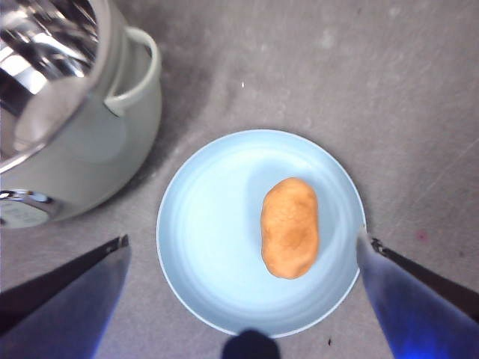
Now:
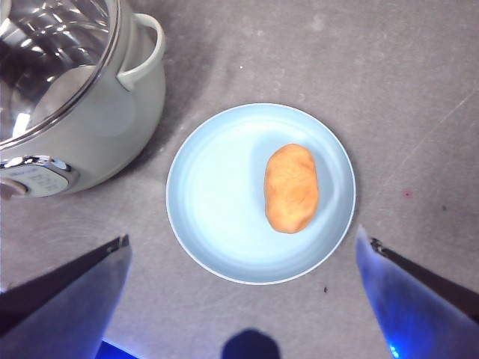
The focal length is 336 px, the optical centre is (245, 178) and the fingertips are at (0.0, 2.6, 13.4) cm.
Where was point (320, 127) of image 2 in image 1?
[326, 158]
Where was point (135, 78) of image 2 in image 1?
[125, 104]
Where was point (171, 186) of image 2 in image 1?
[163, 219]
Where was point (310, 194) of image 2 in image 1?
[307, 238]
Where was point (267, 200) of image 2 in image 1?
[262, 242]
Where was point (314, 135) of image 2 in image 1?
[319, 167]
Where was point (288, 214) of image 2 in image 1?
[283, 259]
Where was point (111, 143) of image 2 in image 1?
[98, 171]
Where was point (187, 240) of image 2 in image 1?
[177, 281]
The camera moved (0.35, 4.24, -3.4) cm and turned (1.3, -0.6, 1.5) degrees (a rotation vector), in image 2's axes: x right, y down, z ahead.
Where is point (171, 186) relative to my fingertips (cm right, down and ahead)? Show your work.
Same point in image 1: (163, 219)
Lens distortion: small
Without the rotation = (163, 219) rotated by (-1.3, 0.6, -1.5) degrees = (168, 229)
Parallax in y = 229 - 186 = 43 px
Pixels from centre = 229 - 178 = 51 px
Depth = (focal length × move down - pixels from centre × move ahead) / parallax = (336 × 4.24 - 51 × (-3.4)) / 43 = (1424.64 - (-173.4)) / 43 = 1598.04 / 43 = 37.2 cm
Right of the camera = (x - centre x) × depth / focal length = (171 - 245) × 37.2 / 336 = -8.2 cm
Down from the camera = (y - centre y) × depth / focal length = (186 - 178) × 37.2 / 336 = 0.9 cm
From the fingertips = (right, down, depth) - fingertips = (-8.2, 0.9, 37.2) - (0.0, 2.6, 13.4) = (-8.2, -1.7, 23.8) cm
Is that point where the fingertips would close? no
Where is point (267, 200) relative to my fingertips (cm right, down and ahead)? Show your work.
Same point in image 1: (262, 242)
Lens distortion: small
Without the rotation = (262, 242) rotated by (-1.3, 0.6, -1.5) degrees = (267, 249)
Parallax in y = 249 - 200 = 49 px
Pixels from centre = 249 - 178 = 71 px
Depth = (focal length × move down - pixels from centre × move ahead) / parallax = (336 × 4.24 - 71 × (-3.4)) / 49 = (1424.64 - (-241.4)) / 49 = 1666.04 / 49 = 34.0 cm
Right of the camera = (x - centre x) × depth / focal length = (267 - 245) × 34.0 / 336 = 2.2 cm
Down from the camera = (y - centre y) × depth / focal length = (200 - 178) × 34.0 / 336 = 2.2 cm
From the fingertips = (right, down, depth) - fingertips = (2.2, 2.2, 34.0) - (0.0, 2.6, 13.4) = (2.2, -0.4, 20.6) cm
Is that point where the fingertips would close? no
